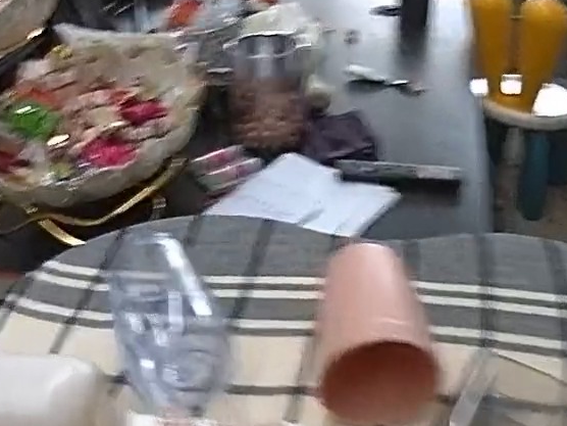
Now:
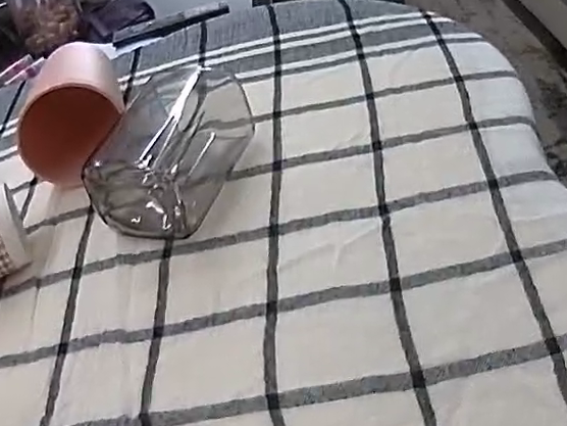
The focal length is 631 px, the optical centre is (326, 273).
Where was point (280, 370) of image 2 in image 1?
out of view
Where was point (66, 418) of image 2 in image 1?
out of view
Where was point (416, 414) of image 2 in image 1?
out of view
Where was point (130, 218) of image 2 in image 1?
out of view
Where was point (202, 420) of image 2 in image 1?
out of view
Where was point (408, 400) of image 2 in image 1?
out of view
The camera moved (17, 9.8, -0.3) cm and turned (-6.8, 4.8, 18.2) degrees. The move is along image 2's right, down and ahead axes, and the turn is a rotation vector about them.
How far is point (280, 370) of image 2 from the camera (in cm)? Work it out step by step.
Same point in image 1: out of view, so can't triangulate
Estimated depth: about 26.8 cm
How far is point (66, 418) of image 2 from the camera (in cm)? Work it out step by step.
Same point in image 1: out of view, so can't triangulate
Estimated depth: about 26.8 cm
